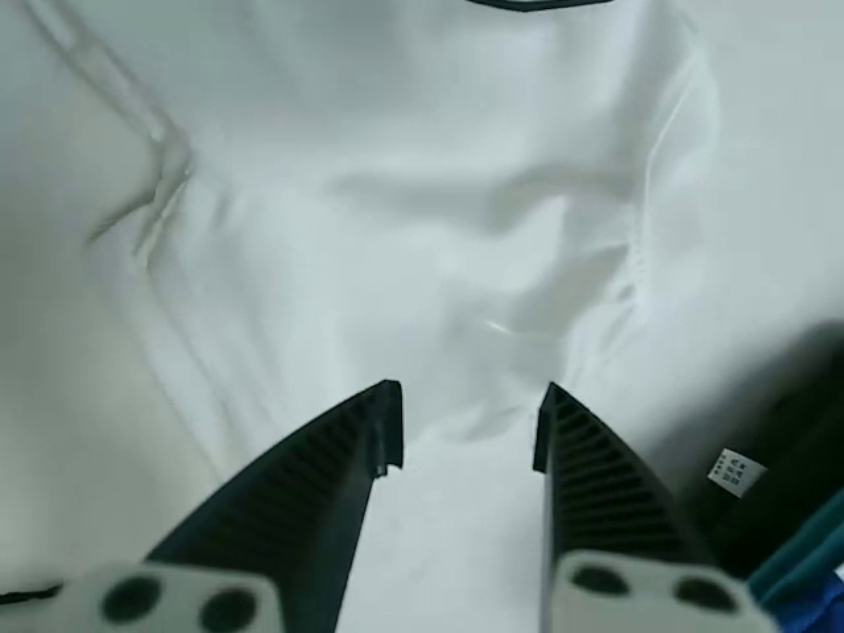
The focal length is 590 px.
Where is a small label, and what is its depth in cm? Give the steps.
Pixel: (736, 468)
Edge pixels: (726, 489), (745, 458)
Size in the image = √((745 - 726)² + (489 - 458)²) = 36 px
Actual size ≈ 1.4 cm
Distance from the camera = focal length · actual size / size in the image = 590 · 1.4 / 36 = 22.9 cm
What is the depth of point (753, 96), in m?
0.207
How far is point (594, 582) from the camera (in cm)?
7.5
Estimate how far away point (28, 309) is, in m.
0.186
